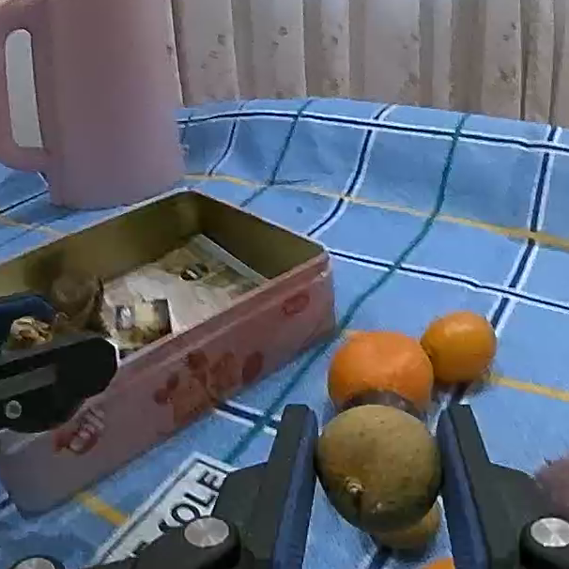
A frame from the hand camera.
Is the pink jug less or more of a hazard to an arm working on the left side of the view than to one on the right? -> more
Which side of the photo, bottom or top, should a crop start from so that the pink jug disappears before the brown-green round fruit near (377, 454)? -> top
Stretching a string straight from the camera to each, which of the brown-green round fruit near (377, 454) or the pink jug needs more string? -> the pink jug
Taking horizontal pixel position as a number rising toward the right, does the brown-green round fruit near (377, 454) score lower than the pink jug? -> no
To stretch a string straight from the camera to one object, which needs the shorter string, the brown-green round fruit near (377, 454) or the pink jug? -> the brown-green round fruit
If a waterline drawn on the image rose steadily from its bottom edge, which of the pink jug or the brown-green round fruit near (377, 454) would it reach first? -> the brown-green round fruit
